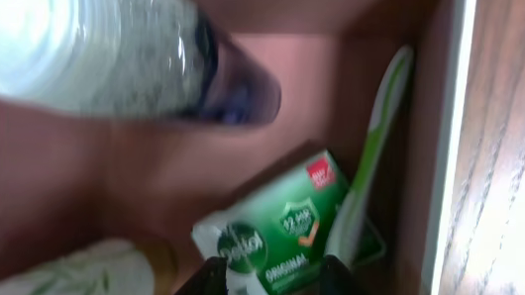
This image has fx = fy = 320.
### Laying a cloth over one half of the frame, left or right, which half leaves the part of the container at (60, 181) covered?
left

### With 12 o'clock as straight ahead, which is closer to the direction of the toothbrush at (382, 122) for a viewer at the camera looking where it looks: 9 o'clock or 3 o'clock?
3 o'clock

